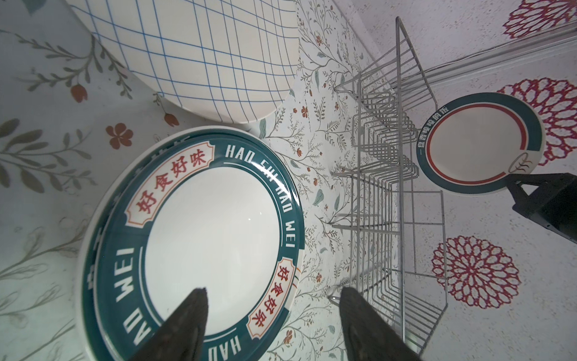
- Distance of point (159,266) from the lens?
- 5.8 inches
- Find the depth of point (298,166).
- 11.6 inches
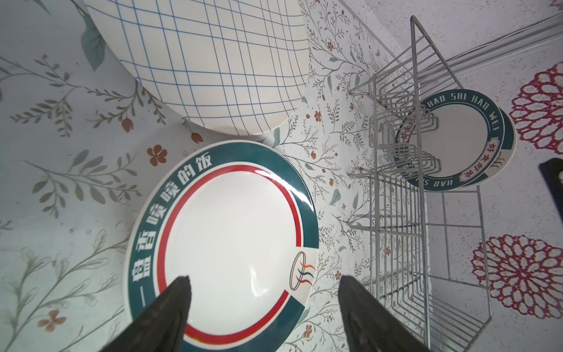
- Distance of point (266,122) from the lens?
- 9.2 inches
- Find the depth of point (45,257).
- 5.1 inches
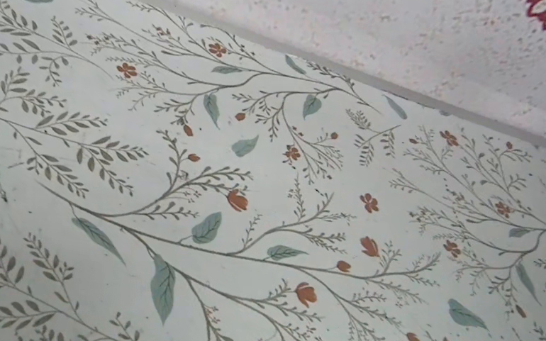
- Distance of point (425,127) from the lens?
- 18.8 inches
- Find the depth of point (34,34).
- 12.7 inches
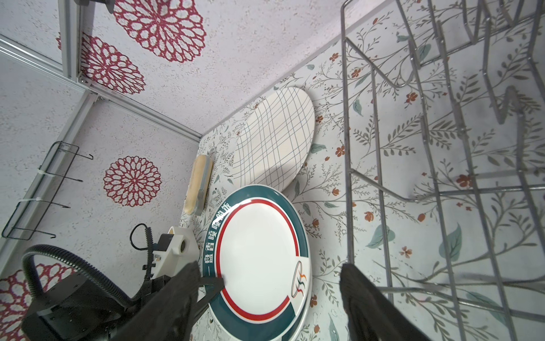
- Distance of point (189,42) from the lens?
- 18.9 inches
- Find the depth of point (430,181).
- 8.6 inches
